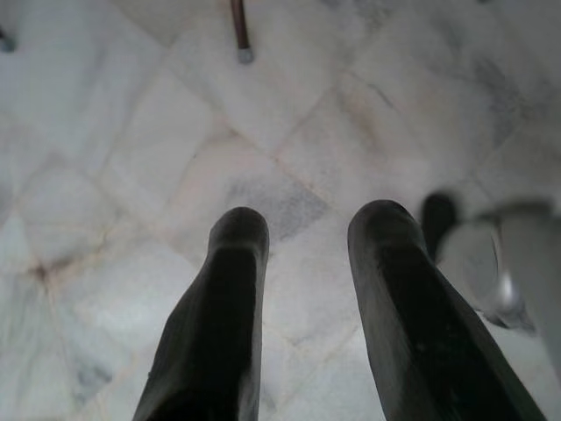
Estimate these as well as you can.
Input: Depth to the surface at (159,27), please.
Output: 24 in
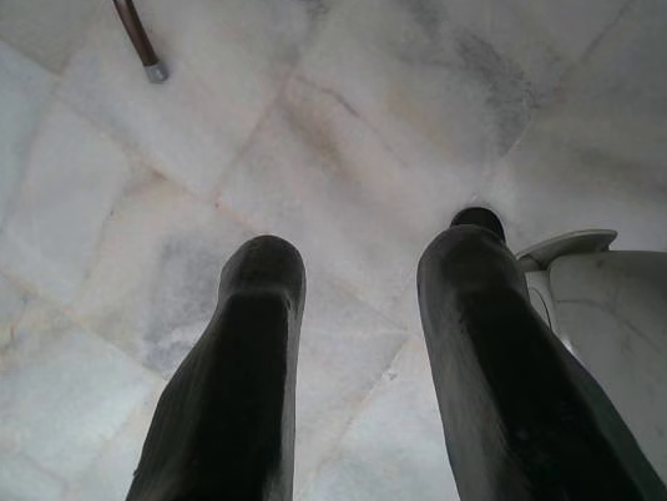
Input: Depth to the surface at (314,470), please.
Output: 26 in
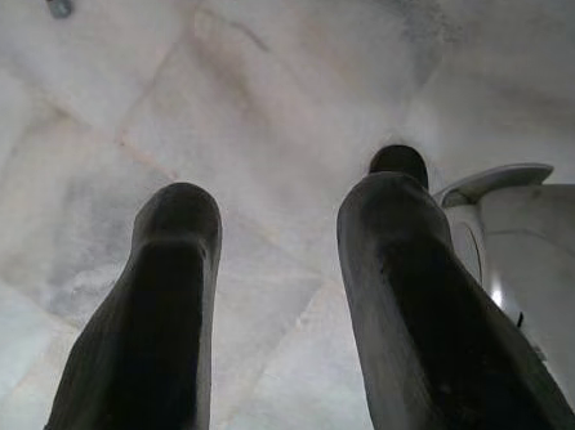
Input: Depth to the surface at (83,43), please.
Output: 24 in
